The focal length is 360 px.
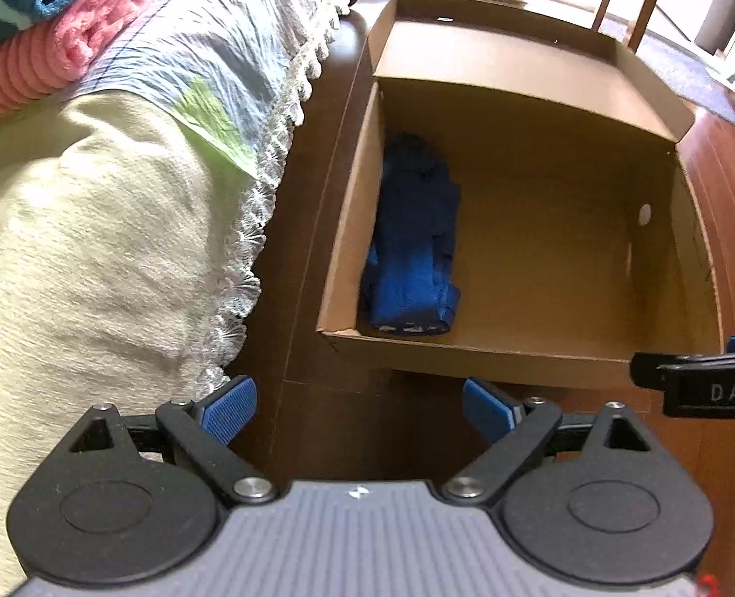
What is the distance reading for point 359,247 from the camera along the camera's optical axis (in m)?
0.275

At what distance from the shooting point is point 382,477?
442 mm

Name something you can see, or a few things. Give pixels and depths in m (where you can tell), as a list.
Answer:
- lace-edged quilt (205, 78)
- open cardboard box (482, 356)
- cream blanket (88, 252): 0.165 m
- blue shopping bag (416, 252): 0.324 m

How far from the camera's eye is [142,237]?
0.207 m

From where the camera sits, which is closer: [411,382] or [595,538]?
[595,538]

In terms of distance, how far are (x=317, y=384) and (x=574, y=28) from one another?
2.124 feet

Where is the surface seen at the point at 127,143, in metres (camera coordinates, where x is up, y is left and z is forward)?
(0.104, 0.160, 0.186)

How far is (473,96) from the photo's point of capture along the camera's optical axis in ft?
0.976

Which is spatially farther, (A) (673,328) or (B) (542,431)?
(A) (673,328)

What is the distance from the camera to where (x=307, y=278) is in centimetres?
56.0

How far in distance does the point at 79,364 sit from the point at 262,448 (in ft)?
1.135

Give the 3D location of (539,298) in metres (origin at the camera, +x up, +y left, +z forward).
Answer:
(0.001, -0.180, 0.346)

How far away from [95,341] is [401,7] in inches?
21.04

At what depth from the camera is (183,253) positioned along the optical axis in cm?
25.5

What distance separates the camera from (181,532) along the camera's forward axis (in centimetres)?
4.3

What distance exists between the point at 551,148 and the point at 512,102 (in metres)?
0.073

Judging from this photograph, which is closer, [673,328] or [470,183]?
[673,328]

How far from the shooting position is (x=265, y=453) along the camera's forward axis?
1.499 feet
